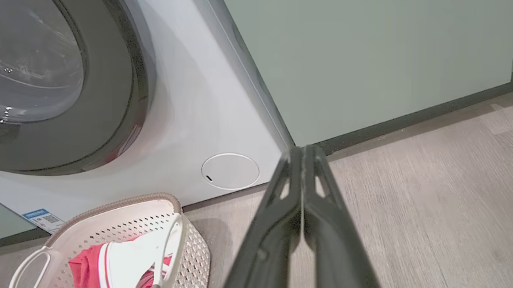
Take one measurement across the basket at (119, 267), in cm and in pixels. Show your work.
Real span ≈ 33.6 cm
Edges: (18, 267), (209, 267)
Apparent span = 209 - 18 = 191 px
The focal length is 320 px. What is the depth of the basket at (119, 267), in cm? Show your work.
Depth = focal length · real span / apparent span = 320 · 33.6 / 191 = 56.3 cm
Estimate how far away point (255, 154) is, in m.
0.639
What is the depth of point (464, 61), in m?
0.555
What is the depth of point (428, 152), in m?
0.655
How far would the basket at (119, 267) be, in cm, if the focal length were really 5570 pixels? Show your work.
Depth = focal length · real span / apparent span = 5570 · 33.6 / 191 = 979.9 cm
